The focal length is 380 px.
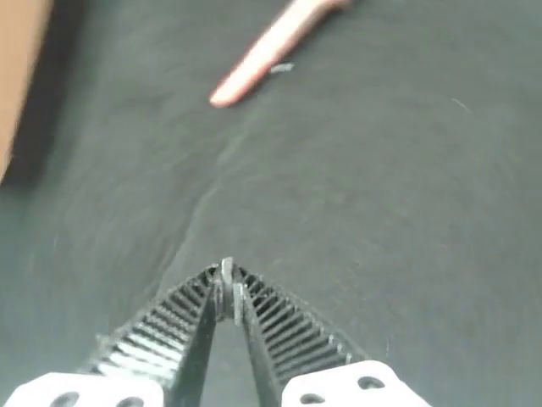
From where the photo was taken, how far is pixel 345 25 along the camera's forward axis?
0.157m

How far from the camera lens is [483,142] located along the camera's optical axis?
172 mm

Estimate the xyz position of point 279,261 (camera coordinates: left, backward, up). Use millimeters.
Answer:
(-8, -201, -33)

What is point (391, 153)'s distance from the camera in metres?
0.176

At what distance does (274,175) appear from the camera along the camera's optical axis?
183mm

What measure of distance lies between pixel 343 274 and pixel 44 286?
16.6cm

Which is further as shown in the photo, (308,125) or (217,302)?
(308,125)

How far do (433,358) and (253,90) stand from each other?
17.8 centimetres

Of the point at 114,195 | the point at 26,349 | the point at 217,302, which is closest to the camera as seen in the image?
the point at 217,302

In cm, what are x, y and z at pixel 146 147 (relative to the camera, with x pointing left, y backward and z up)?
(5.5, -18.2, 2.4)

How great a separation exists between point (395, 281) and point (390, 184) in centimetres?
5.4

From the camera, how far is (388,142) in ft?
0.571

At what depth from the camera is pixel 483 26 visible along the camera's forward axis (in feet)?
0.507

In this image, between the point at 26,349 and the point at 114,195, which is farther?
the point at 26,349

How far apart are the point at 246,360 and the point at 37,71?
0.186m

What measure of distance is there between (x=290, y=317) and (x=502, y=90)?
13.8 cm

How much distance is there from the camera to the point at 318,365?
8.1 centimetres

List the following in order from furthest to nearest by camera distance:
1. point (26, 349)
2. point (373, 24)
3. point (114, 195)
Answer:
point (26, 349) → point (114, 195) → point (373, 24)

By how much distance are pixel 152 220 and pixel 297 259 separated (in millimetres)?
78

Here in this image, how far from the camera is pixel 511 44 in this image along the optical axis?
156mm

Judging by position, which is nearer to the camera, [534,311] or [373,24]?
[373,24]

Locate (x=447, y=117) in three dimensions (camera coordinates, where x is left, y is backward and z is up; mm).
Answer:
(-80, -169, 35)

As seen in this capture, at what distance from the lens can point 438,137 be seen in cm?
17.2
